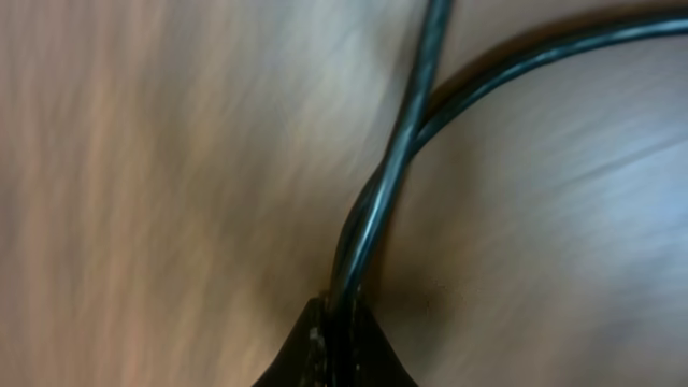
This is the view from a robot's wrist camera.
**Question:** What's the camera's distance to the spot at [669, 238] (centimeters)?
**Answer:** Approx. 7.1 centimeters.

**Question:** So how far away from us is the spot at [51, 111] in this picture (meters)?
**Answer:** Approx. 0.103 meters.

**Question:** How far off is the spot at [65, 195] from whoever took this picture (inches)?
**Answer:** Approx. 4.5 inches.

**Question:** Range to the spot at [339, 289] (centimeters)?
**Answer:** Approx. 8.9 centimeters.

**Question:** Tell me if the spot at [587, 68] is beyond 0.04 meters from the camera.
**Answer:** Yes.

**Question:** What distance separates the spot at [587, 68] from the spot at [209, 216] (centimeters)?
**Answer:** Approx. 9.7 centimeters.

